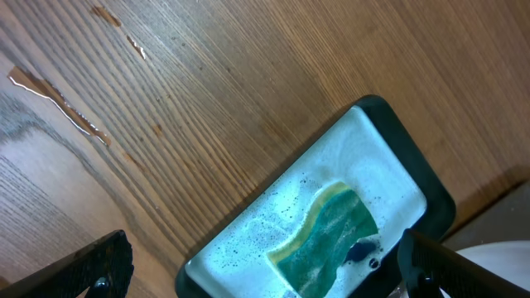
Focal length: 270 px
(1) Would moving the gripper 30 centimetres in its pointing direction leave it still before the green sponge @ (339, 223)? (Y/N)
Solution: N
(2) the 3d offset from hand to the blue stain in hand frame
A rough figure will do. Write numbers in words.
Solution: Right eleven centimetres, down seventeen centimetres, forward sixteen centimetres
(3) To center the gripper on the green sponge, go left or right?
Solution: Right
